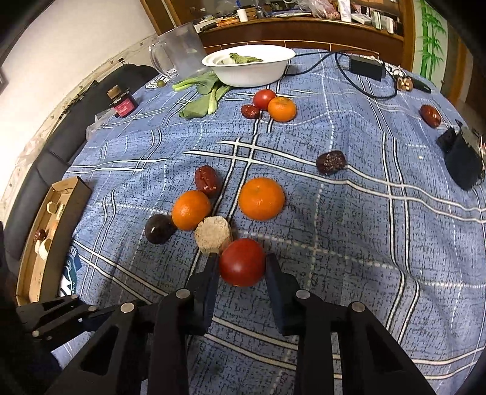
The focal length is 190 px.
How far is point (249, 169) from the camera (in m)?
0.17
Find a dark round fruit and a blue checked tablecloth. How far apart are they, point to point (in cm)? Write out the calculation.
Dark round fruit: at (158, 232), depth ~ 14.9 cm
Blue checked tablecloth: at (349, 243), depth ~ 11.3 cm
Offset across the image ~ 14.6 cm
Depth offset = 14.9 - 11.3 = 3.6 cm
Straight-line distance = sqrt(offset across the image**2 + depth offset**2) = sqrt(14.6**2 + 3.6**2) = 15.0 cm
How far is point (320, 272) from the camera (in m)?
0.12
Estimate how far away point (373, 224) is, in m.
0.12
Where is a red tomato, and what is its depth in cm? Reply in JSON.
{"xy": [242, 261], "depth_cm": 10.7}
